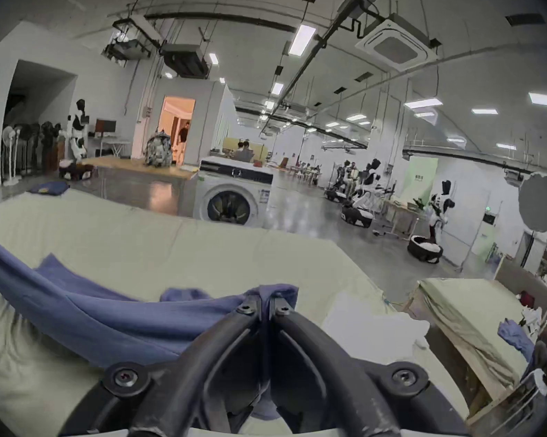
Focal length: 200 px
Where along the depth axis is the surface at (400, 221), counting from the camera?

477.5 cm

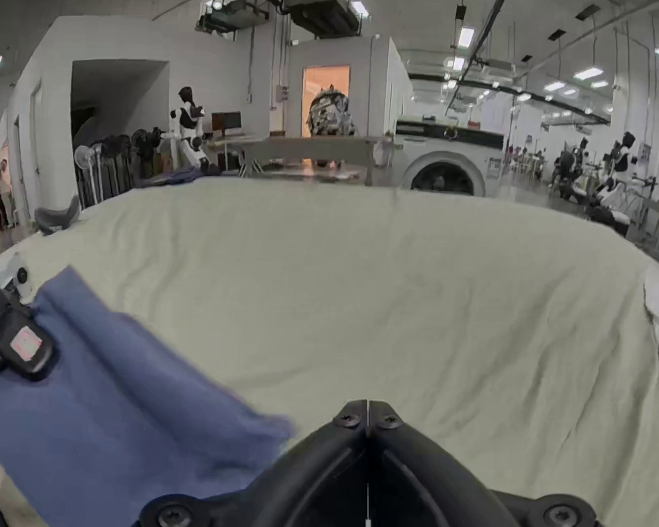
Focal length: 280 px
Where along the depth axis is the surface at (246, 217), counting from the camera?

62.3 cm

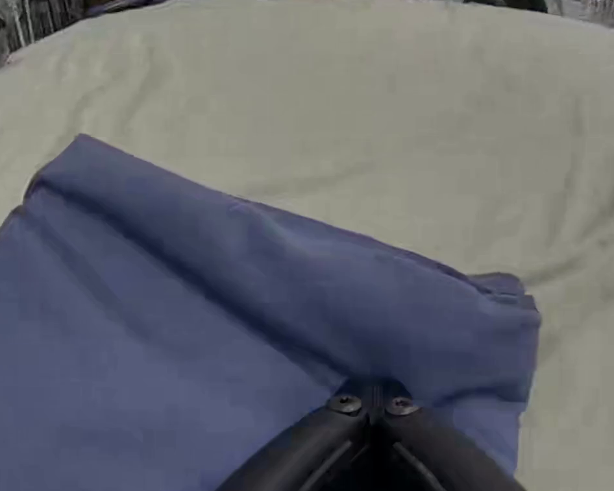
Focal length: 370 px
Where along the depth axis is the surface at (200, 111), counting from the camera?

29.6 cm

